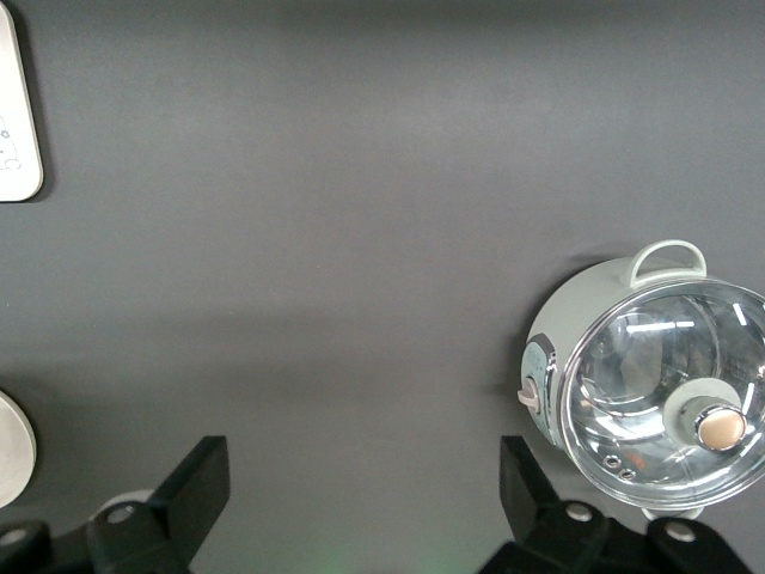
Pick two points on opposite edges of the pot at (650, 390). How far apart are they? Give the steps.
Actual size ≈ 27.0 cm
Edge pixels: (641, 250), (641, 510)
Apparent size = 510 - 250 = 260 px
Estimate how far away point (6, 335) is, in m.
0.57
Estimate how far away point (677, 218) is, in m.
0.53
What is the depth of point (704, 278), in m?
0.43
